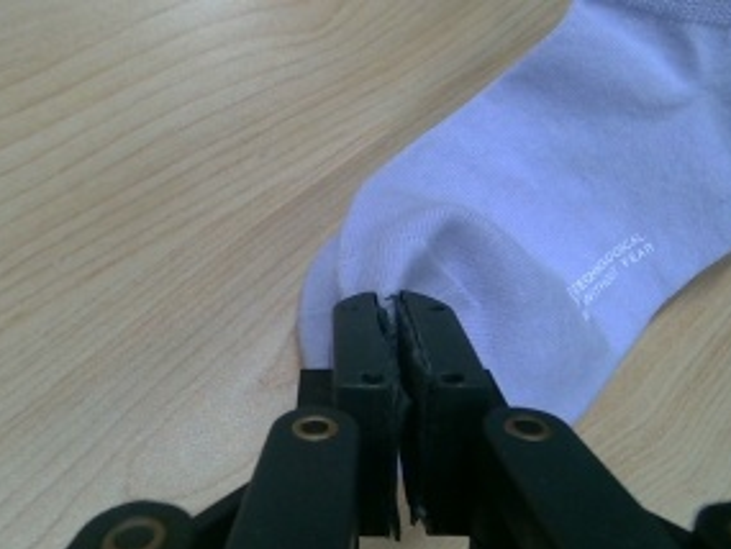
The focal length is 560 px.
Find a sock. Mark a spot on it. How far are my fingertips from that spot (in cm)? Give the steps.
Where the fingertips would meet: pixel (376, 345), depth ~ 11.4 cm
Sock: pixel (624, 160), depth ~ 15.7 cm
Ahead = object depth - fingertip depth = 15.7 - 11.4 = 4.3 cm
Right of the fingertips ~ 7.4 cm
Down from the fingertips ~ -4.9 cm
Total distance = sqrt(ahead**2 + right**2 + down**2) = sqrt(4.3**2 + 7.4**2 + (-4.9)**2) = 9.9 cm
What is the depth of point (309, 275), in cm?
16.2
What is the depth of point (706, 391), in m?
0.162
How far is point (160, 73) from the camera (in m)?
0.188
